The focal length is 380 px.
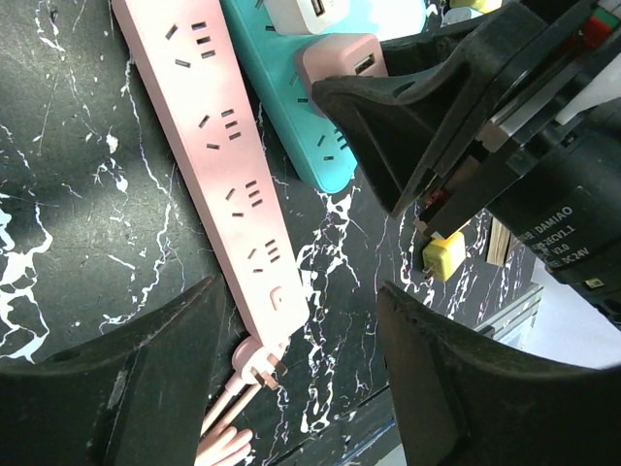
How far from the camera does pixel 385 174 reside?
181mm

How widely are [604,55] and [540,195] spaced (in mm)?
43

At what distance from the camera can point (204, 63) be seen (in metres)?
0.185

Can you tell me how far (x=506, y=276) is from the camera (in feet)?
1.986

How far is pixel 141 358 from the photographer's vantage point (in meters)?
0.074

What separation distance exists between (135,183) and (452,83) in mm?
168

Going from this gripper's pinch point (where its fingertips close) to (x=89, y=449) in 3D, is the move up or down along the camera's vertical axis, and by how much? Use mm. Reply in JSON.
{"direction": "down", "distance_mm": 16}

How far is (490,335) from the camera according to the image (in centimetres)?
61.8

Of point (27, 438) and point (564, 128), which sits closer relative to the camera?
point (27, 438)

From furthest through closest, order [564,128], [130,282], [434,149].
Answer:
[130,282] > [434,149] > [564,128]

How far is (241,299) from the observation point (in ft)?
0.831

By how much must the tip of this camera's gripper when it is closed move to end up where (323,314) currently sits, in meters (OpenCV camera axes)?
(0.020, 0.051, 0.193)

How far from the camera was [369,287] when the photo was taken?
1.232 feet

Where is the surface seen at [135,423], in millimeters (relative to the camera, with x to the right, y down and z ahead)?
(-32, 36, 72)

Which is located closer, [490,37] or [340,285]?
[490,37]

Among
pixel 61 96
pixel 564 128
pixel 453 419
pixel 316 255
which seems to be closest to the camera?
pixel 453 419

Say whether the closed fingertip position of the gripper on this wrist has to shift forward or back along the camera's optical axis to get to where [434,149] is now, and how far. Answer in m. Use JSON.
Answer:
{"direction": "back", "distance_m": 0.028}

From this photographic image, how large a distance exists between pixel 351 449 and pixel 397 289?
40.2cm

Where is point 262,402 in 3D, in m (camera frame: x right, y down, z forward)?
(-0.035, 0.143, 0.325)

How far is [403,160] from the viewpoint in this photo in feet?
0.534

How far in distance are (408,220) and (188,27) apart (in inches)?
10.83

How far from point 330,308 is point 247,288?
0.406 ft

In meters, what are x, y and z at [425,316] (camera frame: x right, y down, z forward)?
(0.032, 0.021, 0.101)

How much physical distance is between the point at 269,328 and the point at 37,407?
0.719 ft

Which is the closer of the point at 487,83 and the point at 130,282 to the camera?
the point at 487,83

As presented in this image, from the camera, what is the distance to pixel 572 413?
0.046 m

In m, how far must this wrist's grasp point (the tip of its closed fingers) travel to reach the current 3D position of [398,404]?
0.056
